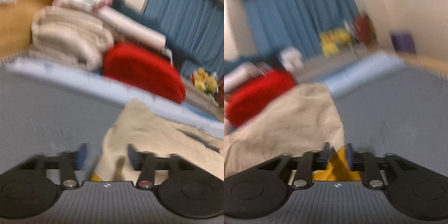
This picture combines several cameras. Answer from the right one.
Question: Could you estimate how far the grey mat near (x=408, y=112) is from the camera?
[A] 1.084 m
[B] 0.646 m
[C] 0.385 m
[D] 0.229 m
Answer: C

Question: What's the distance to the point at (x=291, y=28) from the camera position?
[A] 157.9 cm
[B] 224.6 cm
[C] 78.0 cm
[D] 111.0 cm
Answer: A

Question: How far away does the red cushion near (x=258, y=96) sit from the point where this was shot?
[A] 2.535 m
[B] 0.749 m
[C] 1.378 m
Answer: B

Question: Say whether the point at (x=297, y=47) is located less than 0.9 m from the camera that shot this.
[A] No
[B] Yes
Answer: A

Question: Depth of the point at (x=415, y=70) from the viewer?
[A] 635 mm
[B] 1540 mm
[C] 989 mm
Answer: A

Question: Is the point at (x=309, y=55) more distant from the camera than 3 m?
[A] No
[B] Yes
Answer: A

